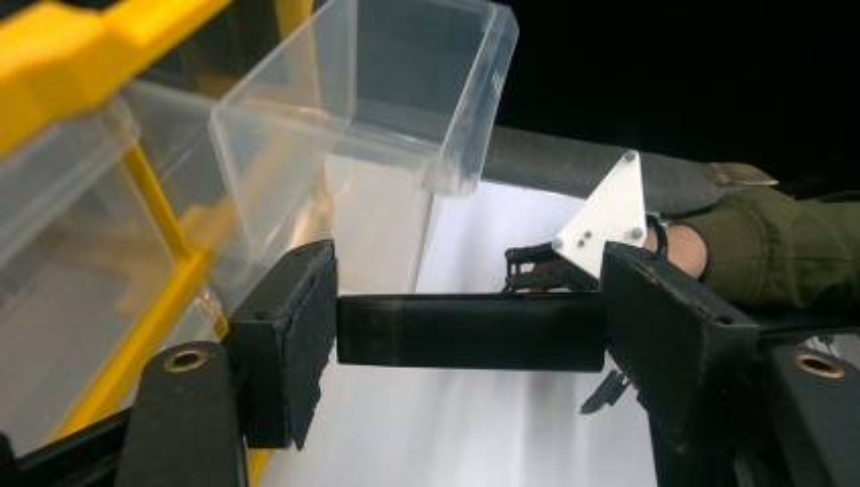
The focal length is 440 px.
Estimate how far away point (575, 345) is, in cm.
8.2
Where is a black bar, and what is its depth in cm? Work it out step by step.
Location: (471, 331)
Edge pixels: (337, 331), (605, 331)
Size in the image = 605 - 337 = 268 px
Real size ≈ 5.1 cm
Depth = focal length · real size / size in the image = 440 · 5.1 / 268 = 8.4 cm
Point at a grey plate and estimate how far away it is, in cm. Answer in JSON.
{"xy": [607, 218], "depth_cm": 28.8}
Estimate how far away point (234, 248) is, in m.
0.182
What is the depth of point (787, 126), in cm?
138.3
